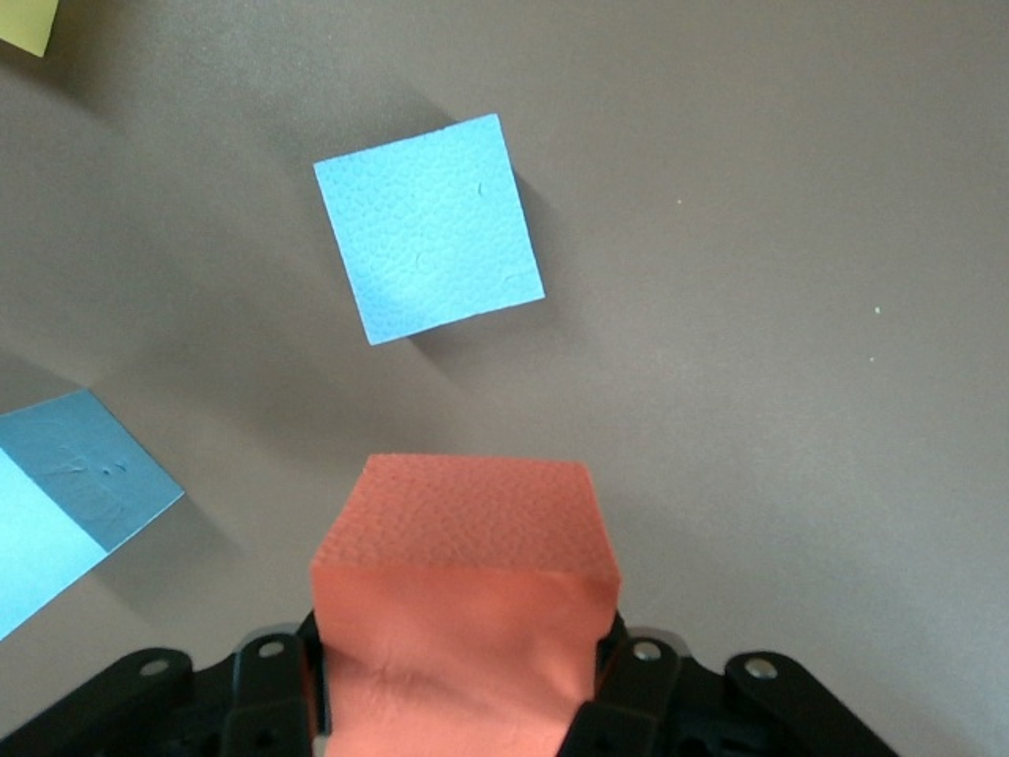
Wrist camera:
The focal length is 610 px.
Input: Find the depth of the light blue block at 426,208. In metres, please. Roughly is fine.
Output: The depth is 0.19 m.
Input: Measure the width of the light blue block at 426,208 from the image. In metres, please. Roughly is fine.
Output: I'd put it at 0.06 m.
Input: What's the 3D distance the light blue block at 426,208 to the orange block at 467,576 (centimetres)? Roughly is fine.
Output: About 12 cm.
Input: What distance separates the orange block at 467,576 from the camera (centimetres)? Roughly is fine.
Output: About 11 cm from the camera.
